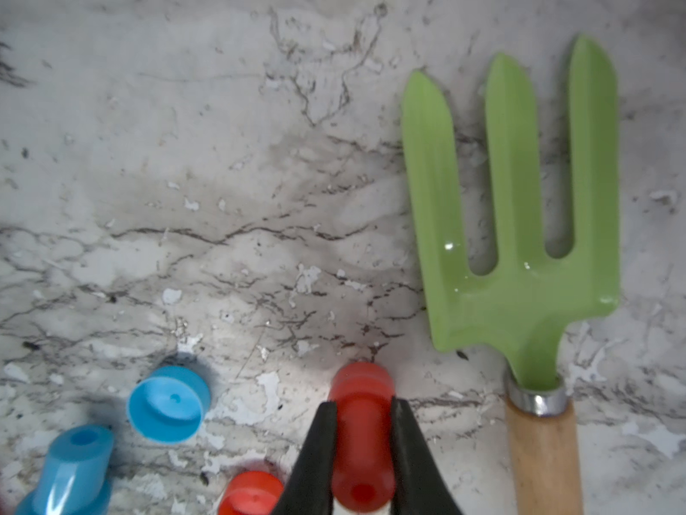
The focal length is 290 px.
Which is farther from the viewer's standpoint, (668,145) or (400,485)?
(668,145)

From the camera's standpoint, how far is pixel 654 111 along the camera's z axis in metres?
0.092

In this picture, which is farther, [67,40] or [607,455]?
[607,455]

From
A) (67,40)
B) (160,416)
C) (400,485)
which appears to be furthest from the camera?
(160,416)

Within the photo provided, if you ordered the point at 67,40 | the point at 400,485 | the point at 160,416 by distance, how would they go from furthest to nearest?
the point at 160,416 > the point at 67,40 > the point at 400,485

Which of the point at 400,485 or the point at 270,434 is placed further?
the point at 270,434

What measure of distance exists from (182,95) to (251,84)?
21 millimetres

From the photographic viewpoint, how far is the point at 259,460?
122 millimetres

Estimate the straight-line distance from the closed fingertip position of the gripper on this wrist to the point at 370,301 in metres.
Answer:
0.037

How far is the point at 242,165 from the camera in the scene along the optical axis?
0.314 feet

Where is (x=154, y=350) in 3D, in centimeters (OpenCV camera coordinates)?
(-7.0, 3.2, 11.1)

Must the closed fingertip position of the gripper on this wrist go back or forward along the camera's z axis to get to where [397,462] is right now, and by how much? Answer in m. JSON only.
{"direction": "back", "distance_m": 0.023}

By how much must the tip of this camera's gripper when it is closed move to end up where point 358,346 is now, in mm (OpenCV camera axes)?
(1, -18, 16)

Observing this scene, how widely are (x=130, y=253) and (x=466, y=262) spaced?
116mm

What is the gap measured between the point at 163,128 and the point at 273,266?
53 mm

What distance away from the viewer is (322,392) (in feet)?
0.379

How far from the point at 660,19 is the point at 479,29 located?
58mm

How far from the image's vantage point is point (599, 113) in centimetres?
8.9

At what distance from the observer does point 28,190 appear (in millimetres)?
97

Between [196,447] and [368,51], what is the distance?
0.496ft

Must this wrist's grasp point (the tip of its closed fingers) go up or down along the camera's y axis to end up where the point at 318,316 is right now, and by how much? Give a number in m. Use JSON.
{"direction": "up", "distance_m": 0.029}

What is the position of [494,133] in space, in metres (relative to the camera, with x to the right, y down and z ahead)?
(0.049, -0.038, 0.091)

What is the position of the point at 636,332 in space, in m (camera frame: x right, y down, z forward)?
(0.119, 0.028, 0.111)

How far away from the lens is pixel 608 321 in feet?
0.359

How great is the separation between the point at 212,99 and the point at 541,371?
0.141 m

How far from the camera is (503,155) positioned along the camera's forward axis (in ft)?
0.302

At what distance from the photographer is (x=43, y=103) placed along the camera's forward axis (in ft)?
0.299
